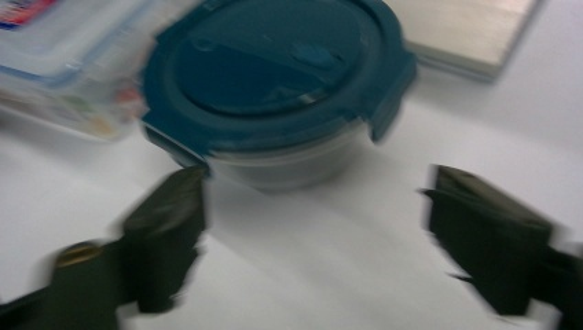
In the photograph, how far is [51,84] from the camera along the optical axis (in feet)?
0.607

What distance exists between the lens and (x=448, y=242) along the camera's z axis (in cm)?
8.0

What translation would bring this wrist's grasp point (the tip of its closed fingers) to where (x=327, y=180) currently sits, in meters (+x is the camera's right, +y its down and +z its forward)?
(0.015, 0.004, 0.081)

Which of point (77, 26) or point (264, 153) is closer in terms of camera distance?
point (264, 153)

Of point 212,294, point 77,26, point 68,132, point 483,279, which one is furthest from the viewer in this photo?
point 68,132

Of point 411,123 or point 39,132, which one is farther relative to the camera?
point 39,132

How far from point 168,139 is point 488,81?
22.6 centimetres

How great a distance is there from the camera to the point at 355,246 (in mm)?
168

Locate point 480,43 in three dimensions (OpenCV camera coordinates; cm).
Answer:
(14.3, -9.2, 22.4)

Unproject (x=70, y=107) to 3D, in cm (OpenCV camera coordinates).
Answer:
(-15.1, -3.9, 20.3)

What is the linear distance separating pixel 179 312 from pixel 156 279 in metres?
0.119

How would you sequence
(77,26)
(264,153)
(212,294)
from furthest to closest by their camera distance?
(77,26)
(212,294)
(264,153)

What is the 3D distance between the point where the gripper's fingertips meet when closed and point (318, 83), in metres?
0.059

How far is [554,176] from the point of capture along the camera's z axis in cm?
17.5

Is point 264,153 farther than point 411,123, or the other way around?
point 411,123

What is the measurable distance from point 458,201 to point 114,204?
8.30 inches

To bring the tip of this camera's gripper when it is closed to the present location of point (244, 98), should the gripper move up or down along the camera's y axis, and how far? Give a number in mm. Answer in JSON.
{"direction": "up", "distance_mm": 40}

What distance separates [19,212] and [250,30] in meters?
0.207

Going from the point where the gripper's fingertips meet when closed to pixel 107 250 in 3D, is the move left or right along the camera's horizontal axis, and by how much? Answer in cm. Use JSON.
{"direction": "left", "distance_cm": 4.5}

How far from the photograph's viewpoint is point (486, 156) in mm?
188

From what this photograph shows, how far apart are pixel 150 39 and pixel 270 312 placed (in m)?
0.204

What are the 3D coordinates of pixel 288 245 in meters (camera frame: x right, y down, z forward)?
(-0.002, 0.047, 0.174)

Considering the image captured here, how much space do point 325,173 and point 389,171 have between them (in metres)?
0.041

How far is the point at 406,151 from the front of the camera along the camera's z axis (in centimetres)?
19.8

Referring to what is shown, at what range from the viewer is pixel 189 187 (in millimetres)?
77

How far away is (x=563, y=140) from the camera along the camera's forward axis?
0.612ft

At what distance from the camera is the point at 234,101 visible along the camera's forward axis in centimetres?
14.9
